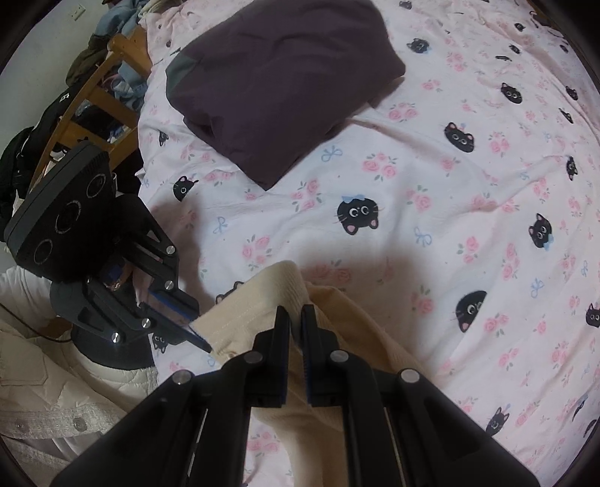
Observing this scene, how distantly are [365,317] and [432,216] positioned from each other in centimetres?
8.4

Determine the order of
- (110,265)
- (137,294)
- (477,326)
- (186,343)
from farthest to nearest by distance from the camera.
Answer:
1. (137,294)
2. (186,343)
3. (110,265)
4. (477,326)

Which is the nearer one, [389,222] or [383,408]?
[383,408]

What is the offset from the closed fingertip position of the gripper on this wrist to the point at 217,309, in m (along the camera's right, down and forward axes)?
(-0.051, 0.001, 0.014)

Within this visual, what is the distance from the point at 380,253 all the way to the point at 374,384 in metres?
0.105

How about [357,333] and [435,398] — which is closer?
[435,398]

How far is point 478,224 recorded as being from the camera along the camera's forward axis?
138 mm

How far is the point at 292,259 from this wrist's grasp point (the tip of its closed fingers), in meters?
0.050

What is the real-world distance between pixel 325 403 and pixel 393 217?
0.132 m

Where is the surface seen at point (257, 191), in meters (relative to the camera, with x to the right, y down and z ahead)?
(-0.031, -0.052, 0.192)

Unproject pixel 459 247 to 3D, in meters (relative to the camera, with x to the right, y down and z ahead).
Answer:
(0.124, -0.004, 0.141)

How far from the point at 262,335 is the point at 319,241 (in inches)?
3.53

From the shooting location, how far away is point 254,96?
0.140 metres

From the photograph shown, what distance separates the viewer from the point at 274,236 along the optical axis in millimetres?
177

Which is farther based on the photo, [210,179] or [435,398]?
[210,179]

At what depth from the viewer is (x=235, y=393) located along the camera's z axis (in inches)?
2.37

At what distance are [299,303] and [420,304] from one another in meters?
0.086

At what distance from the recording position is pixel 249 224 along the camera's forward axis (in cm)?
18.8

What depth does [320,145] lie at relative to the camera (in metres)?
0.184

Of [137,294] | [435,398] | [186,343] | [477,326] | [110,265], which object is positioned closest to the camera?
[435,398]

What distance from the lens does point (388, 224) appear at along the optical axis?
156 millimetres

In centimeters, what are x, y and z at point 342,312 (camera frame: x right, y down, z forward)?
(3.1, 3.8, 14.0)

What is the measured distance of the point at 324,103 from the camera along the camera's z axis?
148 millimetres

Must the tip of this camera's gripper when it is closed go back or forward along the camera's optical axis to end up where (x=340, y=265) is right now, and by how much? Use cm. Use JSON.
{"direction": "forward", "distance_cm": 3.0}

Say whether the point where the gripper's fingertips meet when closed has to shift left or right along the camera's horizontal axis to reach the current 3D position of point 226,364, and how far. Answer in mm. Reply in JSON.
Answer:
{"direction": "left", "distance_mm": 25}

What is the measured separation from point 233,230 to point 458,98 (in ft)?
0.847

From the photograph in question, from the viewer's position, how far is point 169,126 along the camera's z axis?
0.732 ft
